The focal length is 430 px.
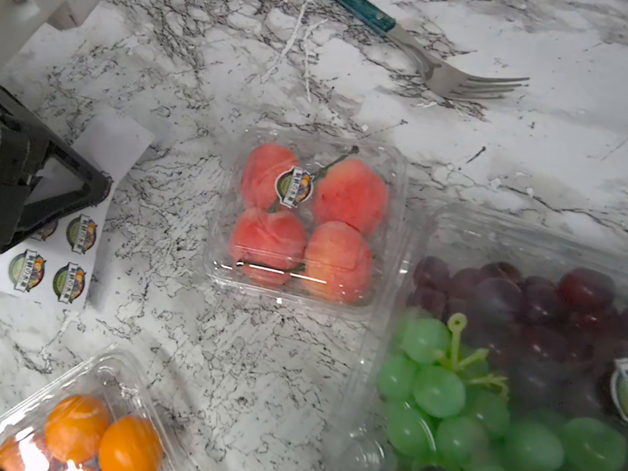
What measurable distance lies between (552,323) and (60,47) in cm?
41.3

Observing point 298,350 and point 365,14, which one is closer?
point 298,350

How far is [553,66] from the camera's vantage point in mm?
350

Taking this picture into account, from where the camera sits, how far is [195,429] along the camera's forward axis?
9.14 inches

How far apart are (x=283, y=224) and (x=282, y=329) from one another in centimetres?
6.1

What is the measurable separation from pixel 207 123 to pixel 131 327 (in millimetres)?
156

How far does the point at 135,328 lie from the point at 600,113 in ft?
1.07

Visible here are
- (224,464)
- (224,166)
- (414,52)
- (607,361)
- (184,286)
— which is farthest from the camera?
(414,52)

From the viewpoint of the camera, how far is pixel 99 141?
316 millimetres

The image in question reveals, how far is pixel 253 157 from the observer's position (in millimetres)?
265

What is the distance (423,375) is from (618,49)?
11.22 inches

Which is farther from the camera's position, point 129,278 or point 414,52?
point 414,52

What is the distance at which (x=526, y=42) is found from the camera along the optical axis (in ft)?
1.18

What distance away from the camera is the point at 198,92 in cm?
33.9

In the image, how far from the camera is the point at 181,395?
0.786 ft

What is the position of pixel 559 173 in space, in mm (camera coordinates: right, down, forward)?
(146, -35, 313)

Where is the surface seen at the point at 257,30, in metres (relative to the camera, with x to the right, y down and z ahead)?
(-0.051, -0.161, 0.368)

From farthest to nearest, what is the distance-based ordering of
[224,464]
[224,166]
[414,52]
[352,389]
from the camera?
[414,52] → [224,166] → [352,389] → [224,464]

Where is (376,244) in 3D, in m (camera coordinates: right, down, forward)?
(0.031, 0.005, 0.250)

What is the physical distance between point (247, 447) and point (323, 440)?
0.04 metres

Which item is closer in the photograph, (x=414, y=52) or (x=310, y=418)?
(x=310, y=418)

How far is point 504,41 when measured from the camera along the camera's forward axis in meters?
0.36

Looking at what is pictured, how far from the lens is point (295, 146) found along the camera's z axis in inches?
12.50
